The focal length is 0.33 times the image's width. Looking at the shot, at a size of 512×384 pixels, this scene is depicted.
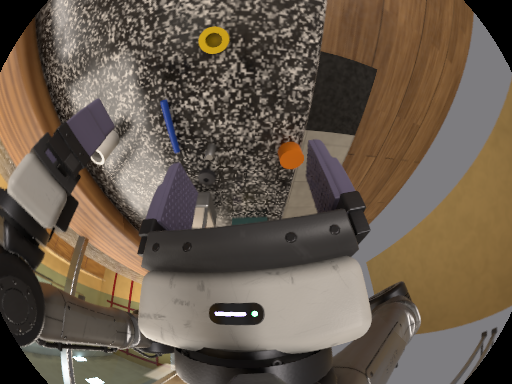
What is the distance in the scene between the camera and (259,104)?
23.7 centimetres

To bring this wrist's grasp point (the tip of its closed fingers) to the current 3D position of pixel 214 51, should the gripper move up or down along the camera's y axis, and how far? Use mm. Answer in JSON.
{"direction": "up", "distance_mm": 165}

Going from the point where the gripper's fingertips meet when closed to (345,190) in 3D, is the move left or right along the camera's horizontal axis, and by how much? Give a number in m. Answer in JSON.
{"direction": "right", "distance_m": 0.053}

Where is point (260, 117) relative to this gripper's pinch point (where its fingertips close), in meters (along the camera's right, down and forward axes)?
(0.015, -0.101, 0.125)

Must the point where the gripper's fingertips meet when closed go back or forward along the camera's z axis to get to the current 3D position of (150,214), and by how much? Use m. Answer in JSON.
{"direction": "back", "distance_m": 0.041}

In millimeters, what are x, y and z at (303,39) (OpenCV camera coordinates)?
(64, -205, 158)

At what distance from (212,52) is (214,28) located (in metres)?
0.04

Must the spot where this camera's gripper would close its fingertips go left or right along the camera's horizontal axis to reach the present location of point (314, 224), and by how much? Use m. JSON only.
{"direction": "right", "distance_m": 0.031}

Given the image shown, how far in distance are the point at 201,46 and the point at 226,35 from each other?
0.116ft

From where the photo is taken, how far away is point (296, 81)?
0.685 ft

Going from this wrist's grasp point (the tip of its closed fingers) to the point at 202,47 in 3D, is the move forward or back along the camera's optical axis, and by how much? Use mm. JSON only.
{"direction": "forward", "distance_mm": 27}

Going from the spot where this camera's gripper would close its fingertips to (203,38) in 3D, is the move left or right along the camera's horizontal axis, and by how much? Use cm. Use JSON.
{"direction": "left", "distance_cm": 5.9}

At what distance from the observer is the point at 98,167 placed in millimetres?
291

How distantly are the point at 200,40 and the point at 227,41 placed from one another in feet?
0.12

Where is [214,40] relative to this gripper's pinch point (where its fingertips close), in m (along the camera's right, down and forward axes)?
(-0.046, -0.180, 0.026)

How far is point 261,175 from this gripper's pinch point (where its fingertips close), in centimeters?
22.8

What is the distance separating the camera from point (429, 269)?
8.767 ft

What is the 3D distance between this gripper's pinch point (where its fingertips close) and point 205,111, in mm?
170

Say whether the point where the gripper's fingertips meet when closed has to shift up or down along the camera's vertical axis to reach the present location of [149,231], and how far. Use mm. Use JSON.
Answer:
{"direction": "down", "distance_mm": 40}

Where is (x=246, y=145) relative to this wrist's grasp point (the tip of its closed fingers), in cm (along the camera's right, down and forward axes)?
(-0.9, -6.5, 16.6)
